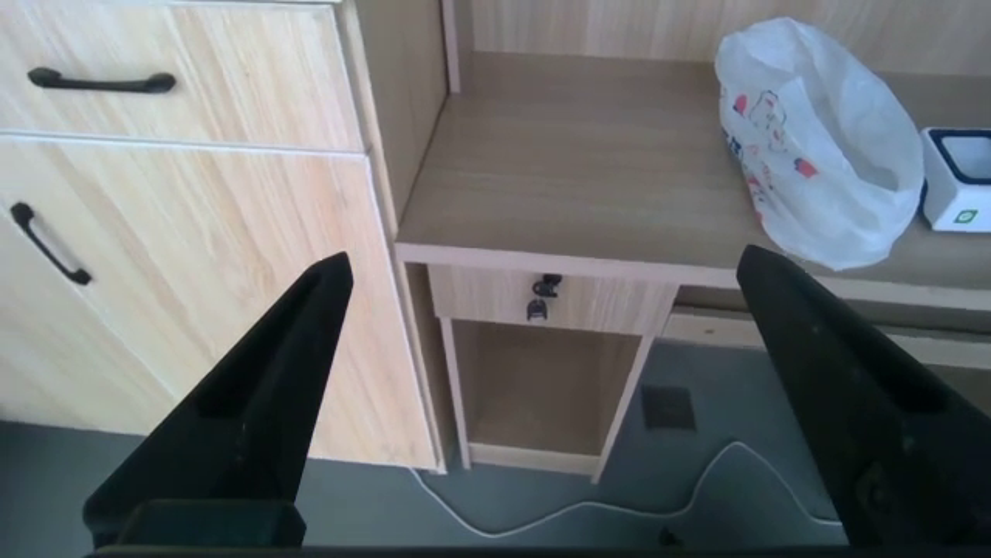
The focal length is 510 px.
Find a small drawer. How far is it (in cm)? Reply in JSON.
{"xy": [480, 295], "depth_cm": 62.0}
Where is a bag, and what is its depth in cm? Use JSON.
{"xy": [824, 141], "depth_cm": 48.5}
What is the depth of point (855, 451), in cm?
8.6
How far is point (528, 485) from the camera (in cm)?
110.6
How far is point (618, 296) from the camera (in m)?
0.595
